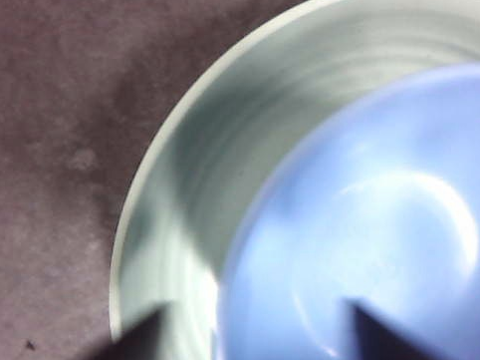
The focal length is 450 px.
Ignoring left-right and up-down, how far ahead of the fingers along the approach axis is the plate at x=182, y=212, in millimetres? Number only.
36
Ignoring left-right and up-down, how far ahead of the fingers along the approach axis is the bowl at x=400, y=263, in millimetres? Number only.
52
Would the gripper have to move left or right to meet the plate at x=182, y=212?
left
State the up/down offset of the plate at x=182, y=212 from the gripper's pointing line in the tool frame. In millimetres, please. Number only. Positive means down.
-15
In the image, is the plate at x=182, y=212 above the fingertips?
yes
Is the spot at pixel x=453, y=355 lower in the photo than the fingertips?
yes
